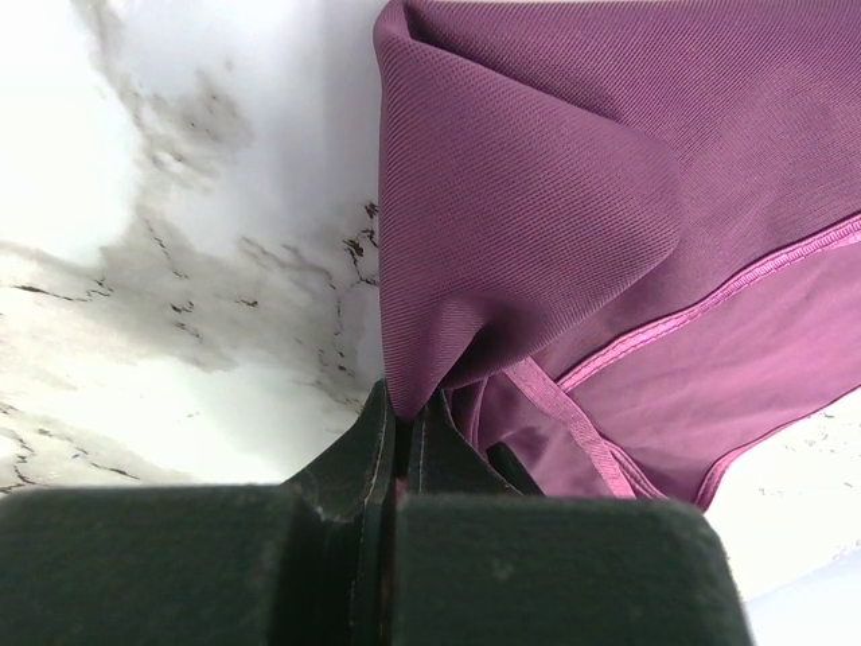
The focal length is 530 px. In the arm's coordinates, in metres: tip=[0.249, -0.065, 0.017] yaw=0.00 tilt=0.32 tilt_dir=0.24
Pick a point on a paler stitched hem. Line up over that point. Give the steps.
Paler stitched hem: pixel (702, 308)
Going straight down, the gripper lands at: (405, 379)
Offset right in the image ≈ 0.097 m
Offset up in the image ≈ 0.004 m
Image right, in the arm's axes = (cos(yaw), sin(yaw)) = (cos(0.00), sin(0.00)) = (1.000, 0.000)
Image up, in the arm's axes = (-sin(yaw), cos(yaw)) = (0.000, 1.000)
Move = offset right × image right + offset up × image up = 0.097 × (1.000, 0.000) + 0.004 × (0.000, 1.000) = (0.097, 0.004) m
Target = tip + move = (0.249, -0.065) + (0.097, 0.004) = (0.346, -0.061) m
Distance to move = √(0.097² + 0.004²) = 0.097 m
Already lined up (within 0.02 m)? 0.097 ≥ 0.02, so no
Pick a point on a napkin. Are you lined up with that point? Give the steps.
Napkin: pixel (579, 189)
Going straight down, the gripper lands at: (405, 379)
Offset right in the image ≈ 0.032 m
Offset up in the image ≈ 0.067 m
Image right, in the arm's axes = (cos(yaw), sin(yaw)) = (cos(0.00), sin(0.00)) = (1.000, 0.000)
Image up, in the arm's axes = (-sin(yaw), cos(yaw)) = (0.000, 1.000)
Move = offset right × image right + offset up × image up = 0.032 × (1.000, 0.000) + 0.067 × (0.000, 1.000) = (0.032, 0.067) m
Target = tip + move = (0.249, -0.065) + (0.032, 0.067) = (0.281, 0.002) m
Distance to move = √(0.032² + 0.067²) = 0.074 m
Lined up (within 0.02 m)? 0.074 ≥ 0.02, so no
